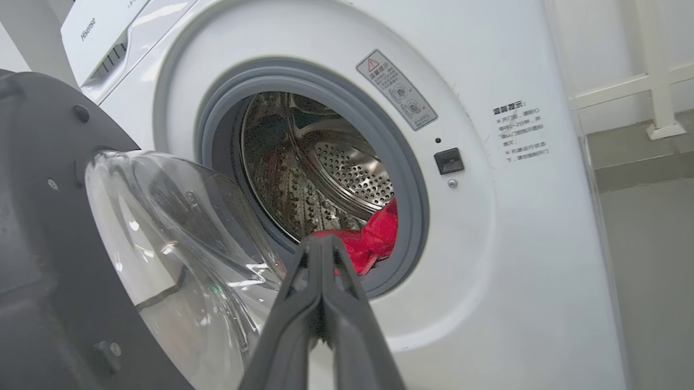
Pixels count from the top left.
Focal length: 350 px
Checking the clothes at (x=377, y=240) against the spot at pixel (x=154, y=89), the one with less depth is the spot at pixel (x=154, y=89).
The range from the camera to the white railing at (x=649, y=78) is one hundred one centimetres.
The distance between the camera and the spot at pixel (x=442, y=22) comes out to twenty-seven centimetres.
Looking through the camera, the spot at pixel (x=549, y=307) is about thirty-five centimetres away.
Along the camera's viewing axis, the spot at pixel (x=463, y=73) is twenty-eight centimetres out.
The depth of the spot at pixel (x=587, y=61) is one hundred eight centimetres.
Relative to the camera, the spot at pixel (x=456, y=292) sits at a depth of forty centimetres.
